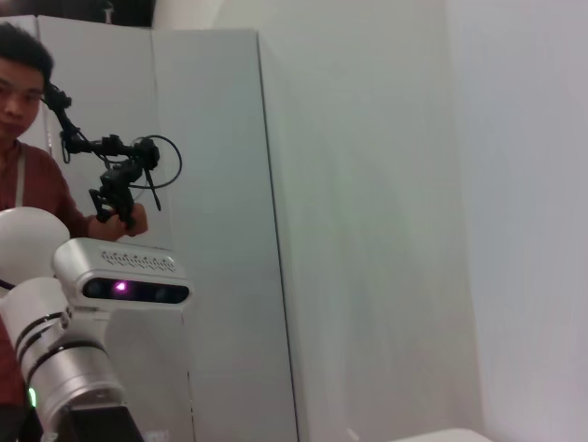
In this picture, how far from the camera is the person at column 17, row 118?
1.28 meters
camera to the spot at column 164, row 121 distance pls
1.96 meters
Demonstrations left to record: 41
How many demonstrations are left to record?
There are 41 demonstrations left to record.
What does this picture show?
A person in a reddish shirt stands at the left behind a silver and white robot arm with a camera on it, holding a black jointed device, with pale panels and walls behind.
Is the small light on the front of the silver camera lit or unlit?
Lit
